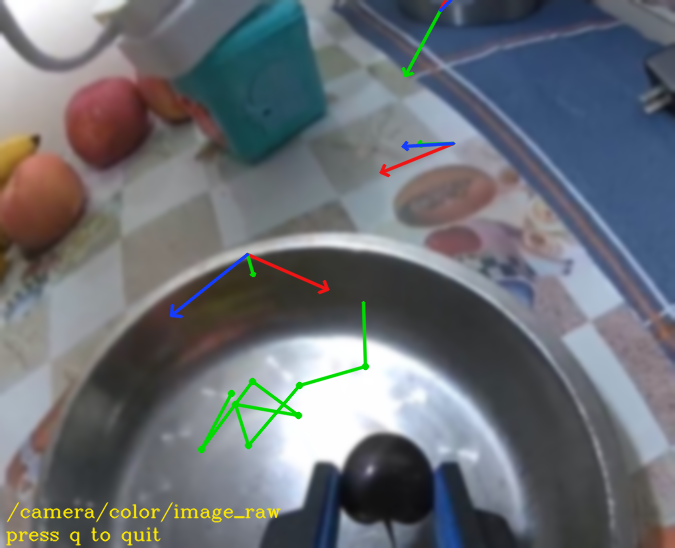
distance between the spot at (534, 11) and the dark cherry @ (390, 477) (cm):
39.5
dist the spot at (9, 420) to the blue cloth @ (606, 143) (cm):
39.2
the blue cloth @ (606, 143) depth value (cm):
21.9
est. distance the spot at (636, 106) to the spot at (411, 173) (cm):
15.9
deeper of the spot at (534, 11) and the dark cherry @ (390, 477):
spot at (534, 11)
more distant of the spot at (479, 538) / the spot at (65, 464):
spot at (65, 464)
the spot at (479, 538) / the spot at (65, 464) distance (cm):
18.0
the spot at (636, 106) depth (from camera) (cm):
23.5
